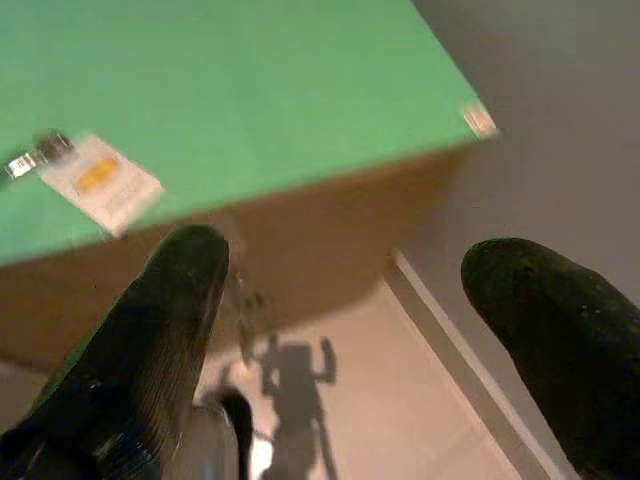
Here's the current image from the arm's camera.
So how far away from us is the spot at pixel 406,303 in this picture? No need to be exact.
Its depth is about 765 mm.
distance from camera to the spot at pixel 111,132? No need to be exact.
Looks like 307 mm.
Of the two, the spot at pixel 348,303 and the spot at pixel 479,136, which is closest to the camera?
The spot at pixel 479,136, I think.
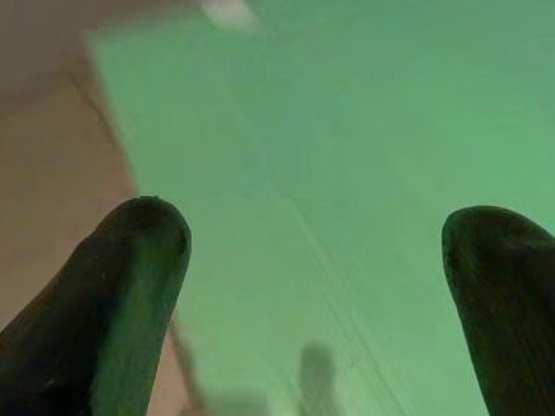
So how far away from us is the spot at pixel 468,29 in this picture? No need to be exact.
Its depth is about 404 mm.
distance from camera to the spot at pixel 152,173? No need to be exact.
Looks like 338 mm.
Of the two, the spot at pixel 106,292 and the spot at pixel 403,363, which is closest to the camera?
The spot at pixel 106,292, I think.
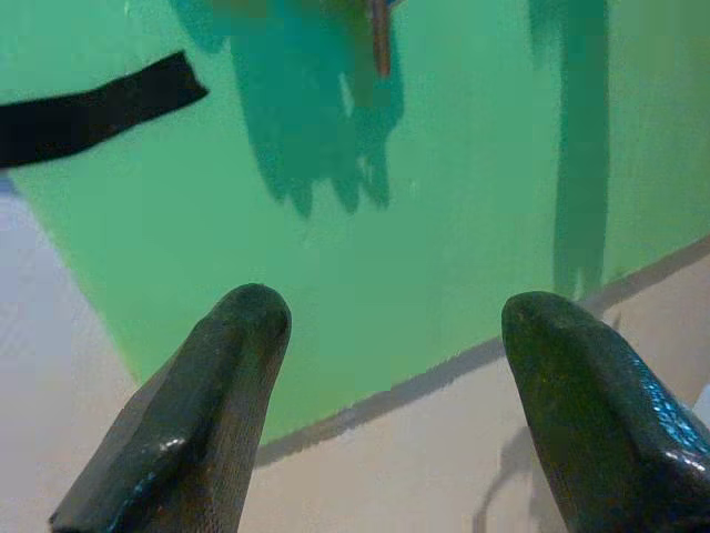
So how far away from us is the spot at pixel 513,345 in this picture? No need to be exact.
Its depth is about 98 mm.
distance from camera to the spot at pixel 341,422? No need to be exact.
Looks like 265 mm.
Of the two, the spot at pixel 387,177 and the spot at pixel 51,264, which is closest to the camera?
The spot at pixel 51,264, I think.
